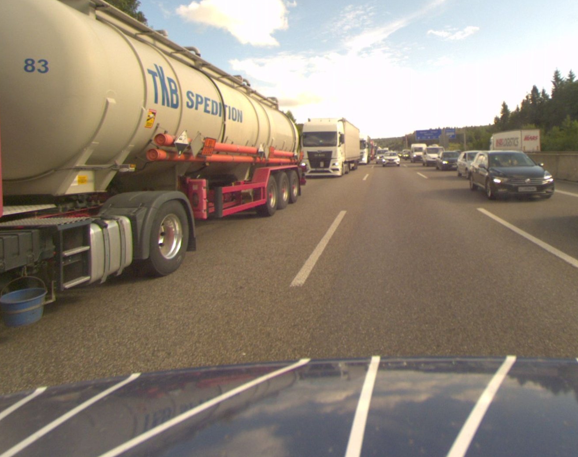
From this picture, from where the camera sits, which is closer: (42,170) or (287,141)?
(42,170)

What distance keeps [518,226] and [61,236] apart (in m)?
7.73

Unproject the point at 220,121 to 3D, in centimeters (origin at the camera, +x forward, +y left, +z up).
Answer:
(781, 120, 205)

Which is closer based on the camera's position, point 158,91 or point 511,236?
point 158,91

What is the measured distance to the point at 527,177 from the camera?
32.4ft

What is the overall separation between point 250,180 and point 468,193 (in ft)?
26.2

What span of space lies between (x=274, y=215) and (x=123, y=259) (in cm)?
583

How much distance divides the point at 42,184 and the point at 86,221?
2.58 feet

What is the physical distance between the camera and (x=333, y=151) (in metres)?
24.4

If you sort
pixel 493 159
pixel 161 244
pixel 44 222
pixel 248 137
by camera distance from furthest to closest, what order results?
1. pixel 493 159
2. pixel 248 137
3. pixel 161 244
4. pixel 44 222

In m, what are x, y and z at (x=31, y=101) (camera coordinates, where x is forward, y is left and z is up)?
(4.42, 2.43, 1.29)

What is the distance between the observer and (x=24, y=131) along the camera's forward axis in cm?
448

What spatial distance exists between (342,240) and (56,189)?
4.58 metres

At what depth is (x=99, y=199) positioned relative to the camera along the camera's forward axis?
18.8ft

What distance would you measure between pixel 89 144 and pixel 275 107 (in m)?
8.83

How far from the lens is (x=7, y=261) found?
3927 millimetres

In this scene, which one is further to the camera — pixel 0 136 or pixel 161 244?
pixel 161 244

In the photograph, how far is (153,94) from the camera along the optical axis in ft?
18.8

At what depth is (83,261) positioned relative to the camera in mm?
4529

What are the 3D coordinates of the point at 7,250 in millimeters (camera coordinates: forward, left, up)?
(4364, 2433, -124)

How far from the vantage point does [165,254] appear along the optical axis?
623 centimetres

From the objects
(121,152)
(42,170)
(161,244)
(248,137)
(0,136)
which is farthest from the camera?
(248,137)

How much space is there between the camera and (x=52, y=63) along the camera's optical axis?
4412mm
